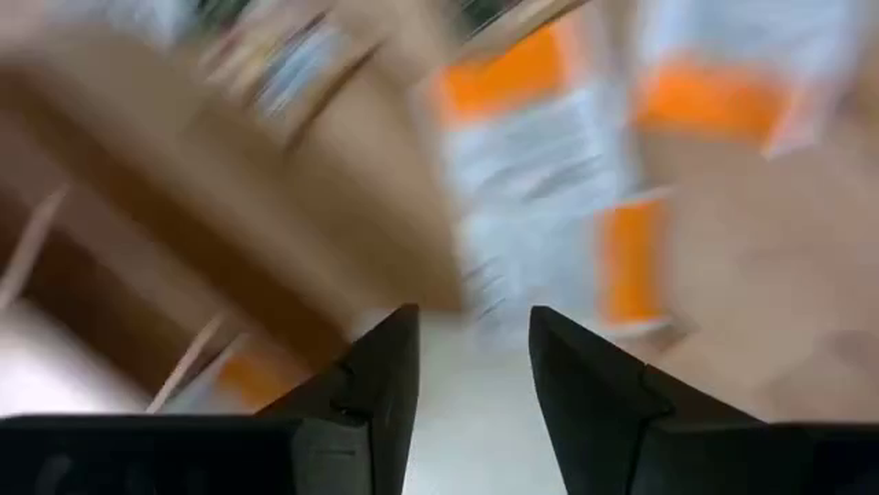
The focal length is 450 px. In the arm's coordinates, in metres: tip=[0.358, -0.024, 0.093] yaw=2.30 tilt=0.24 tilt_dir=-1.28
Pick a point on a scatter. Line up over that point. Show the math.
Scatter: pixel (551, 151)
Going straight down, the gripper lands at: (511, 246)
Error right in the image ≈ 0.015 m
Error up in the image ≈ 0.039 m
Image right, in the arm's axes = (cos(yaw), sin(yaw)) = (cos(2.30), sin(2.30)) = (-0.666, 0.746)
Image up, in the arm's axes = (-sin(yaw), cos(yaw)) = (-0.746, -0.666)
Move = error right × image right + error up × image up = 0.015 × (-0.666, 0.746) + 0.039 × (-0.746, -0.666) = (-0.039, -0.015) m
New position = tip + move = (0.358, -0.024) + (-0.039, -0.015) = (0.319, -0.039) m
Distance to move = √((-0.039)² + (-0.015)²) = 0.042 m
Lined up before the move (within 0.02 m)? 0.042 ≥ 0.02, so no
